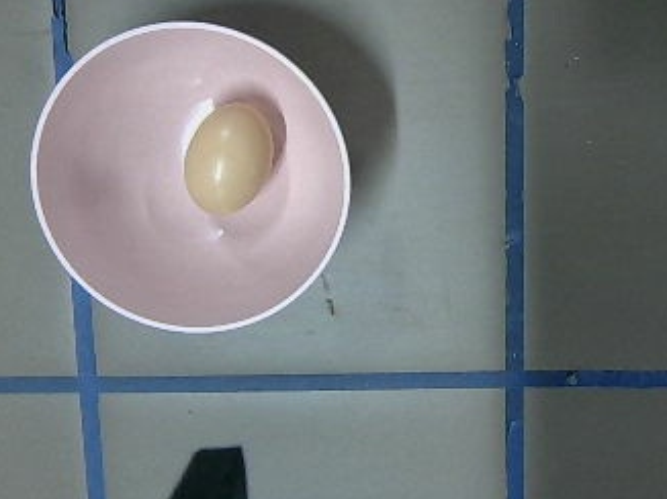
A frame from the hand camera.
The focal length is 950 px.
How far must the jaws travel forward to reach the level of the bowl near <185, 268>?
Around 33.0 centimetres.
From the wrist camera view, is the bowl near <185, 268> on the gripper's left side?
Yes.
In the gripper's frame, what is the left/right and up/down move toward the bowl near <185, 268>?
Left: 15.4 centimetres / down: 5.1 centimetres.
